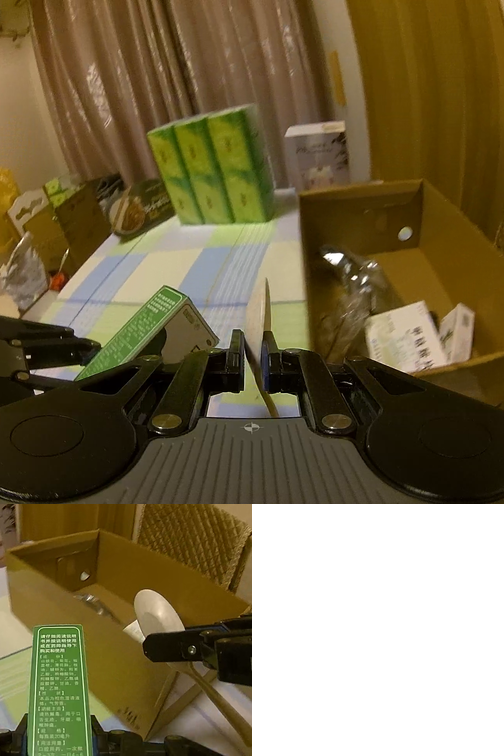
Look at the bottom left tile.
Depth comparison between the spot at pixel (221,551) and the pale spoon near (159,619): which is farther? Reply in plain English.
It's the spot at pixel (221,551).
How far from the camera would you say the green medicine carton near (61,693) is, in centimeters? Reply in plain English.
12.3 centimeters.
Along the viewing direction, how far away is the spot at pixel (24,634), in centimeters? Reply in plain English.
Depth: 41.3 centimeters.
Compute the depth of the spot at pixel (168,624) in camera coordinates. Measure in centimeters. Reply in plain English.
Its depth is about 17.0 centimeters.
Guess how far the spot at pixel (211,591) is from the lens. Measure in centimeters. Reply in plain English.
Somewhere near 39.3 centimeters.
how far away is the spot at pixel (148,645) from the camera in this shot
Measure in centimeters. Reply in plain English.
Depth: 17.2 centimeters.
